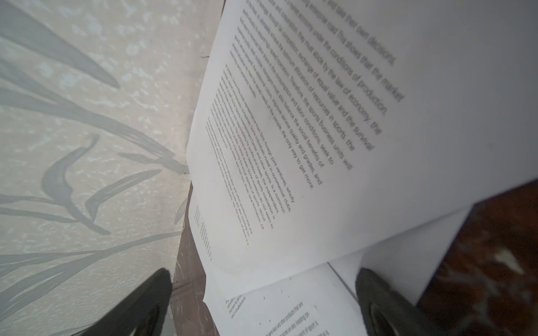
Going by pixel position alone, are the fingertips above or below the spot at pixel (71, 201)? Below
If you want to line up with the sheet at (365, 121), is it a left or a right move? Right
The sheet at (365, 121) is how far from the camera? About 86 mm
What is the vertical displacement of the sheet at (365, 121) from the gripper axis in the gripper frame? 67 mm up
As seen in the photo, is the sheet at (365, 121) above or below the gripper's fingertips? Above
